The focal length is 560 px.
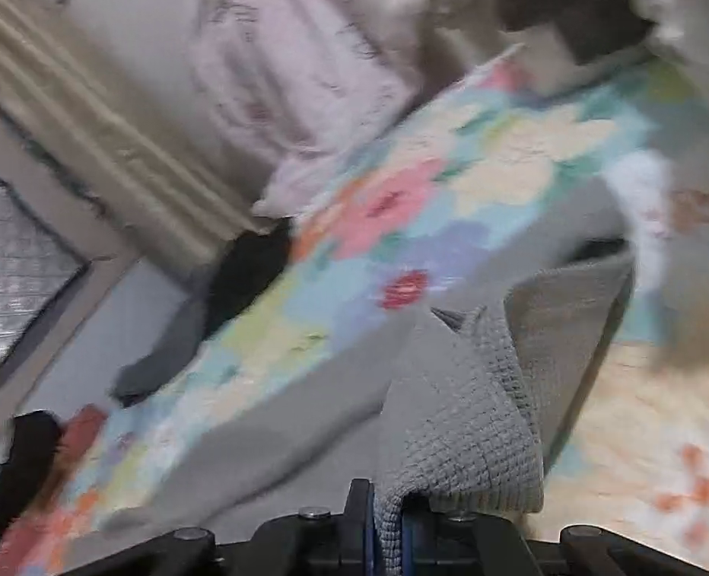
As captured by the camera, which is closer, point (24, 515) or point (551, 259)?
point (551, 259)

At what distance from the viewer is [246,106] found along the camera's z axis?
120.1 centimetres

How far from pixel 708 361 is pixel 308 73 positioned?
88.6cm

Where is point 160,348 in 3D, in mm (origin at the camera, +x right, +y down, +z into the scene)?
(-317, 92, 884)

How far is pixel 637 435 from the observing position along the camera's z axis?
0.621ft

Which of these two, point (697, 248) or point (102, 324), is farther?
point (102, 324)

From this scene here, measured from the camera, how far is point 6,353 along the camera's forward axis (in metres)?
1.214

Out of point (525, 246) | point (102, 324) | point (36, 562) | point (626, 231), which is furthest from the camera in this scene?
point (102, 324)

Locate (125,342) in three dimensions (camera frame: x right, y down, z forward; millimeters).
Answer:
(-633, 137, 1473)

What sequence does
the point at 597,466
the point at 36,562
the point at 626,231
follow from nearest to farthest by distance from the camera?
the point at 597,466 < the point at 626,231 < the point at 36,562

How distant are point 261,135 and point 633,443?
1171 millimetres

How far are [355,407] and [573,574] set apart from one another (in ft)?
0.859

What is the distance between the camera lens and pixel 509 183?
17.01 inches

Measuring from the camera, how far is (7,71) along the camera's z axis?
1.313 meters

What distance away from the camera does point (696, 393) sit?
181 mm

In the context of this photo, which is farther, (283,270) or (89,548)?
(283,270)

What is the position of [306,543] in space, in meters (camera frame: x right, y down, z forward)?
(-0.009, 0.043, 0.090)

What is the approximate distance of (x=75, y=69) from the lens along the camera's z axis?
1465 mm

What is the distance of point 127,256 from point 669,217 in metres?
1.574

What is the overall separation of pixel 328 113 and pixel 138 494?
2.177ft

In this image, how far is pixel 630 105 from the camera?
381 millimetres

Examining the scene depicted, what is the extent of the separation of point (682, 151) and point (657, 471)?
0.693 feet

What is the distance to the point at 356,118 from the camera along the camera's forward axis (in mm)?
918
